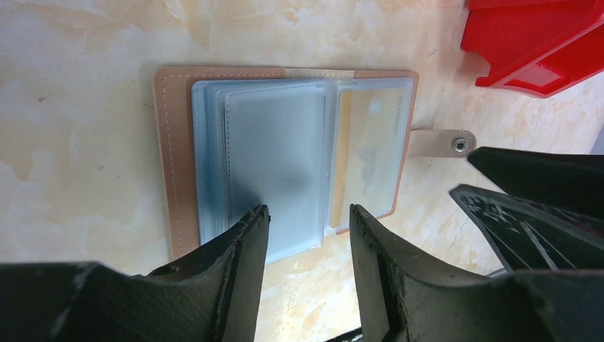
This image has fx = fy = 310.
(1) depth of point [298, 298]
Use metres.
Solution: about 0.208 metres
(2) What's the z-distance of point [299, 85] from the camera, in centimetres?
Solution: about 14.4 centimetres
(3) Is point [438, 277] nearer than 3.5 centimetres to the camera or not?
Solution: nope
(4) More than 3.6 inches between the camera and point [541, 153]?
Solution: yep
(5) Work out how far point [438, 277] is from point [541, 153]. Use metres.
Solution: about 0.156 metres
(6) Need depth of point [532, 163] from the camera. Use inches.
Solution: about 6.8 inches
